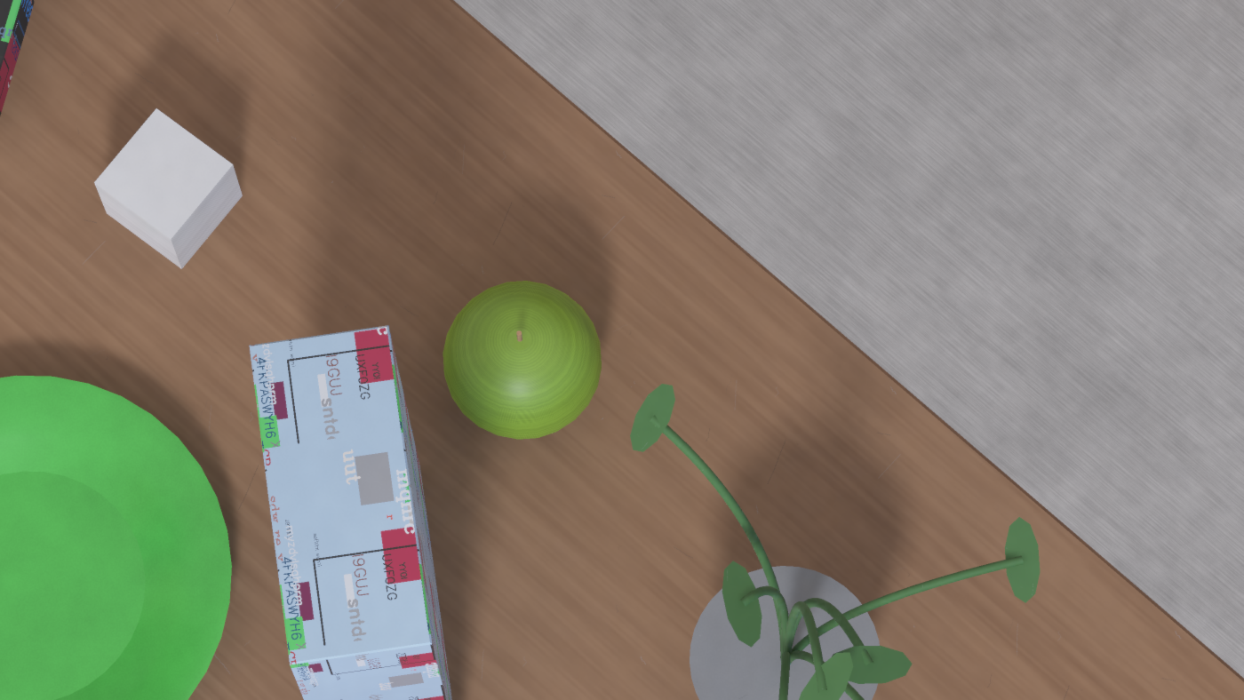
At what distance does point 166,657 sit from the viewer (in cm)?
211.3

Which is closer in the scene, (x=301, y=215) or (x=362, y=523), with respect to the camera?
(x=362, y=523)

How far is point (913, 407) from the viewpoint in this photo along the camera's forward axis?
2.16 metres

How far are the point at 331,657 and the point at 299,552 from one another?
4.9 cm

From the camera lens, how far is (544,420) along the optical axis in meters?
2.11

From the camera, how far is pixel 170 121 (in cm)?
215.4

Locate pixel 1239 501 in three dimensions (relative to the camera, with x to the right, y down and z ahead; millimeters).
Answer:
(412, 101, 2907)

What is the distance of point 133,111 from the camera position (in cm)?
220.7

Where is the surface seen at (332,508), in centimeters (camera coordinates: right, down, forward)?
(-12.6, 6.9, 189.6)

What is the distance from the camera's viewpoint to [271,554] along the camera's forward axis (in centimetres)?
214.1

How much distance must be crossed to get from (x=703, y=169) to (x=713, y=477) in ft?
3.77

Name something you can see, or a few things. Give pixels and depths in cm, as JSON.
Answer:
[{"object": "box", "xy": [349, 519], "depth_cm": 189.5}]

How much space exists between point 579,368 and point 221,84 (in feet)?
0.84

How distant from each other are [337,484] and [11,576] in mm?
298

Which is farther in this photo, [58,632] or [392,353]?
[58,632]

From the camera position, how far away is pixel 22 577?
2.13 metres

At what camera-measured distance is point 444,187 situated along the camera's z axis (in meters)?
2.19
